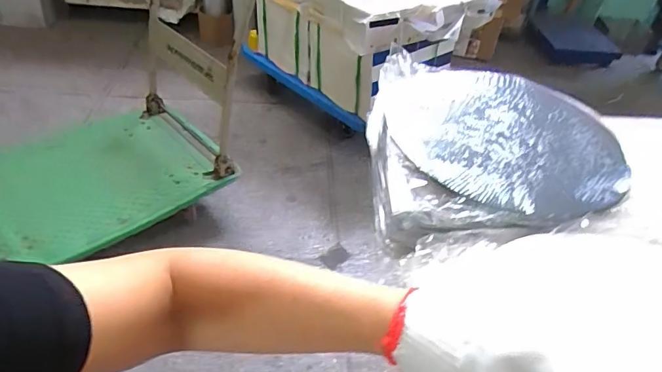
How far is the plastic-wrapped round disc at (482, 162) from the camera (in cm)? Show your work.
Edge pixels: (371, 166), (629, 167)
True size ≈ 33.6 cm
Size in the image = √((629 - 371)² + (167 - 166)²) = 258 px
Focal length ≈ 460 px
Depth = focal length · true size / size in the image = 460 · 33.6 / 258 = 59.9 cm
